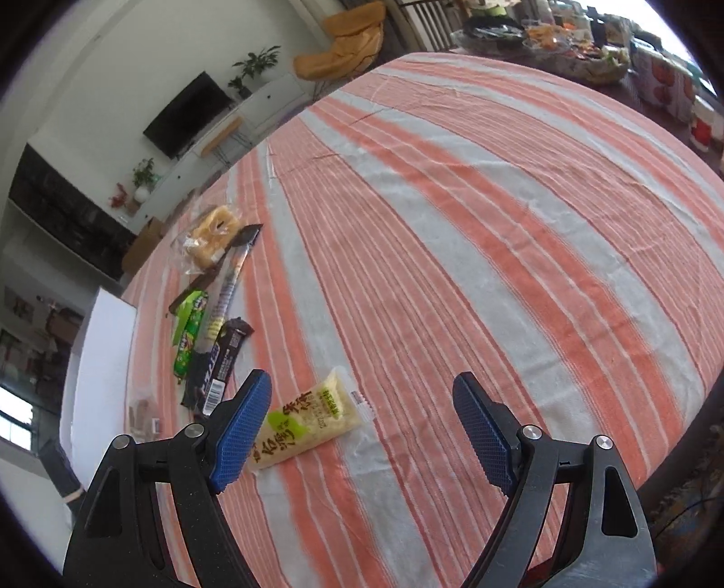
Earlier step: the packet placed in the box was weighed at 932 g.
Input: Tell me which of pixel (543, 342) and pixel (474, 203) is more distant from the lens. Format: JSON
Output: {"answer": "pixel (474, 203)"}
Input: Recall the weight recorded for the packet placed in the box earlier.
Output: The packet's recorded weight was 932 g.
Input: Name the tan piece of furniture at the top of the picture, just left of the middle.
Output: A chair
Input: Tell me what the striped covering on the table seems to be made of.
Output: It seems to be made of woven fabric.
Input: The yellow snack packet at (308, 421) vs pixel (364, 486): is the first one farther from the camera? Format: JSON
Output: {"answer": true}
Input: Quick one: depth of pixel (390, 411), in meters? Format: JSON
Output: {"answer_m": 0.16}
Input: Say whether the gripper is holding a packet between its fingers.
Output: No, it's empty.
